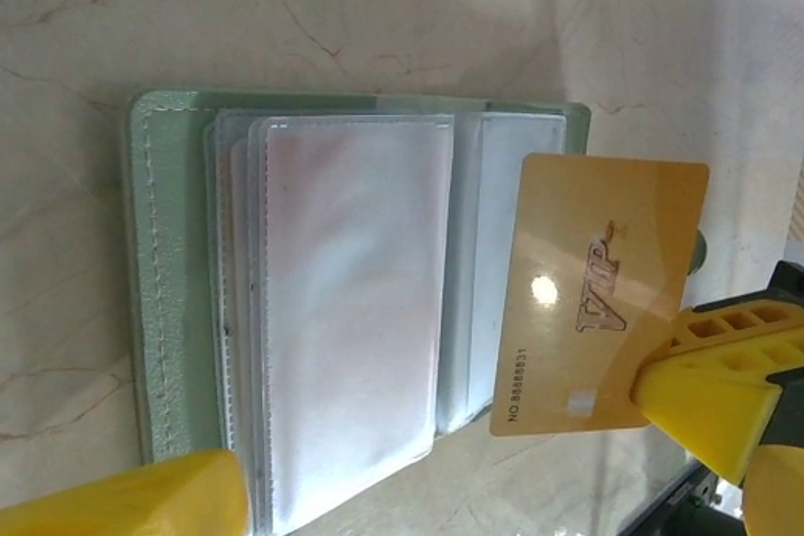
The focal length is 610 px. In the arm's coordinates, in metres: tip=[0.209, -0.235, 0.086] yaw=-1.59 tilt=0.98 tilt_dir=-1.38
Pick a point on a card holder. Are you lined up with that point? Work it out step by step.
Card holder: pixel (173, 344)
Going straight down, the gripper lands at: (261, 381)
Error right in the picture ~ -0.013 m
Error up in the picture ~ 0.012 m
Picture right, in the arm's axes = (cos(yaw), sin(yaw)) = (cos(-1.59), sin(-1.59)) = (-0.019, -1.000)
Picture up, in the arm's axes = (-sin(yaw), cos(yaw)) = (1.000, -0.019)
Move = error right * picture right + error up * picture up = -0.013 * (-0.019, -1.000) + 0.012 * (1.000, -0.019) = (0.012, 0.013) m
New position = tip + move = (0.209, -0.235) + (0.012, 0.013) = (0.221, -0.222) m
Length of the move = sqrt(0.012**2 + 0.013**2) = 0.018 m
Lined up (within 0.02 m)? 0.018 < 0.02, so yes
